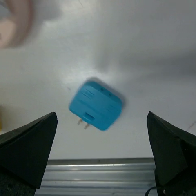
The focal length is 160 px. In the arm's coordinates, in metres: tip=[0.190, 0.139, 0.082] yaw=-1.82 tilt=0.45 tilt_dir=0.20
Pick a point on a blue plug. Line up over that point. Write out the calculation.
Blue plug: at (95, 104)
Where the gripper would land: (115, 86)
Gap right in the image ≈ -0.022 m
Gap up in the image ≈ -0.019 m
Image right, in the arm's axes = (cos(yaw), sin(yaw)) = (cos(-1.82), sin(-1.82)) = (-0.247, -0.969)
Image up, in the arm's axes = (-sin(yaw), cos(yaw)) = (0.969, -0.247)
Move = gap right × image right + gap up × image up = -0.022 × (-0.247, -0.969) + (-0.019) × (0.969, -0.247) = (-0.013, 0.026) m
New position = tip + move = (0.190, 0.139) + (-0.013, 0.026) = (0.177, 0.165) m
Length of the move = √((-0.013)² + 0.026²) = 0.029 m
Lined up before moving (within 0.02 m)? 0.029 ≥ 0.02, so no
